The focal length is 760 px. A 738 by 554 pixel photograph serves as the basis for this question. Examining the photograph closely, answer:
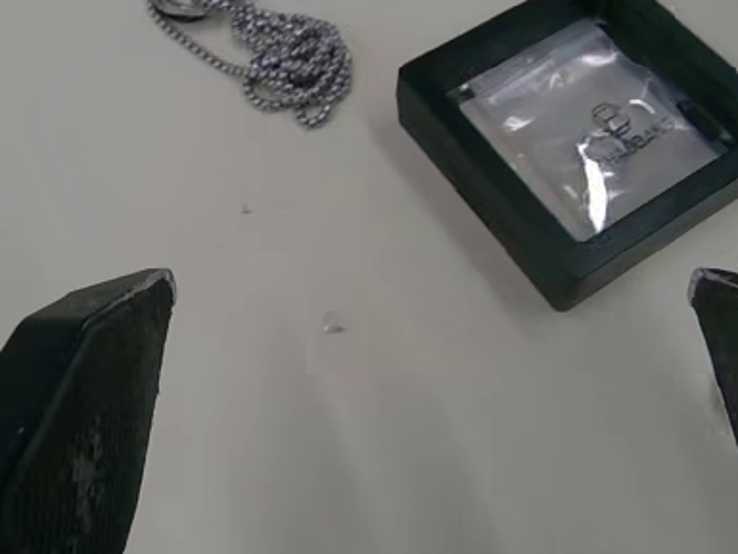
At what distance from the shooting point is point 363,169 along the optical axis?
19.5 cm

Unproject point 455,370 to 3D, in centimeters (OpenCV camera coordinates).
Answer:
(1.9, 2.1, 17.1)

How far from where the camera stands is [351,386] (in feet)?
0.559

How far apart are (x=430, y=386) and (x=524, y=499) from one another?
3.0 cm

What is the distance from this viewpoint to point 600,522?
0.154 meters

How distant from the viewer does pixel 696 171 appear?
17.2 cm

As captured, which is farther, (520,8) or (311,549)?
(520,8)

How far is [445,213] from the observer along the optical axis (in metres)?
0.188

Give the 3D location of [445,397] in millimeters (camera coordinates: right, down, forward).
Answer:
(16, 26, 168)

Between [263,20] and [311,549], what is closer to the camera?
[311,549]

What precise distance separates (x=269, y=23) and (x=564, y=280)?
4.49 inches

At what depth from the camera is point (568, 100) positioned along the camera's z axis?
0.197 meters

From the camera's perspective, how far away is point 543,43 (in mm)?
199

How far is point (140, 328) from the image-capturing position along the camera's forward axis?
8.9 centimetres

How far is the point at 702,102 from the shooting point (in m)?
0.184

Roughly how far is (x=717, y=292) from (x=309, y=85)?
0.136 m

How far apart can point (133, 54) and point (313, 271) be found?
0.091 meters

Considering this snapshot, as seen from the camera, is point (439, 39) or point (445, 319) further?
point (439, 39)

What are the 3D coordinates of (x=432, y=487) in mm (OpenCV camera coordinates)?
(13, 43, 160)

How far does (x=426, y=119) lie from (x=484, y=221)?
29mm
